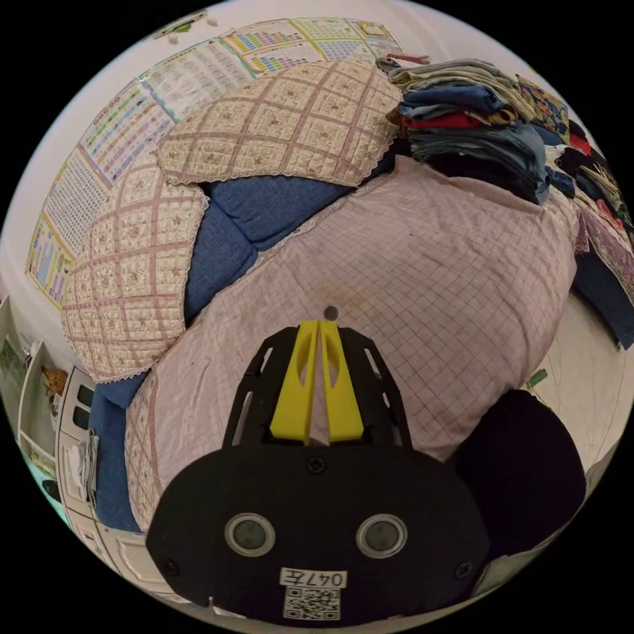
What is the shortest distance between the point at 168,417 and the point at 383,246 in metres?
1.014

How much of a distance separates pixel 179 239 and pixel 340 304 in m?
0.735

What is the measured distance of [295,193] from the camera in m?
0.689

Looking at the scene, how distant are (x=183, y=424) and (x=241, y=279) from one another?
0.634m

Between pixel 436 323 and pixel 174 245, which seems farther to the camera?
pixel 174 245

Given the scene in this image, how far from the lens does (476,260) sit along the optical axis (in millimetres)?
355

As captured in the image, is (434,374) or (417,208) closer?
(434,374)

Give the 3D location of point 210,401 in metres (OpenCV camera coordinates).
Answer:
(-0.332, 0.240, 0.484)

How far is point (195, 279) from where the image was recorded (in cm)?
70.1

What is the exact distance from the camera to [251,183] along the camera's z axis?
0.628 metres

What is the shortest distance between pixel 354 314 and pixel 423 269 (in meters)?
0.210

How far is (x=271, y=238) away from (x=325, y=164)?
426mm

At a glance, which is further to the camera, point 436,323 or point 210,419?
point 210,419

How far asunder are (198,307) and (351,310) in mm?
744

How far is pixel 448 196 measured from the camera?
1.656ft

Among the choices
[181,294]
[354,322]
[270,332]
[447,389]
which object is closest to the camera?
[447,389]

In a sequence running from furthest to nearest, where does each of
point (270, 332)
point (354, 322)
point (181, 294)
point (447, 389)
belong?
point (181, 294), point (270, 332), point (354, 322), point (447, 389)

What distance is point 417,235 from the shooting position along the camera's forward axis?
0.473m

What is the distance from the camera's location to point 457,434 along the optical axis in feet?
0.785

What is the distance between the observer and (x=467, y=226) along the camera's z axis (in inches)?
16.13

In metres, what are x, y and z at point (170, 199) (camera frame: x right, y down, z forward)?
(-0.657, -0.547, 0.554)

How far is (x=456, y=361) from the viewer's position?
0.289 metres

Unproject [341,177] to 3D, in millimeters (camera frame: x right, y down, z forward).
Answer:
(102, -662, 691)
